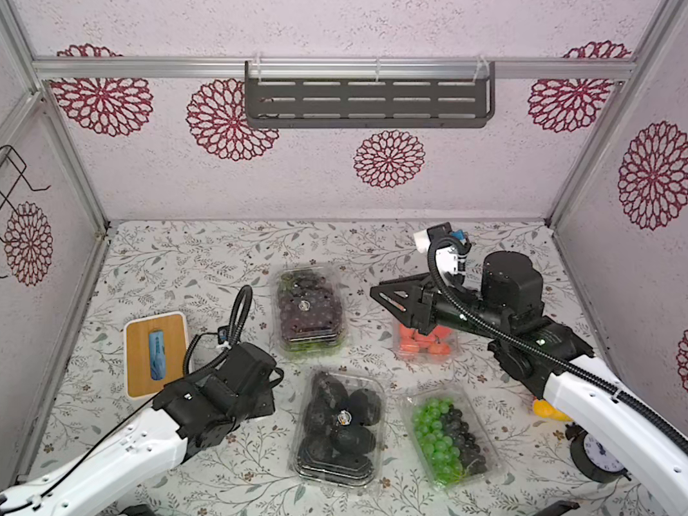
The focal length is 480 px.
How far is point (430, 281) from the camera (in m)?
0.660
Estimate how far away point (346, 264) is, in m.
1.156
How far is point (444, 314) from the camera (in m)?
0.647
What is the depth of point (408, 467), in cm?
85.3
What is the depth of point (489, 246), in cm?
119.3
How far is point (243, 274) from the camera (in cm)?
113.1
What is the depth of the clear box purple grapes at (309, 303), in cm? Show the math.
True size ≈ 12.8 cm
Edges: (279, 303), (339, 303)
Apparent size = 339 − 279 = 60 px
Depth = focal length × true size ÷ apparent size = 480 × 12.8 ÷ 60 = 102.4 cm
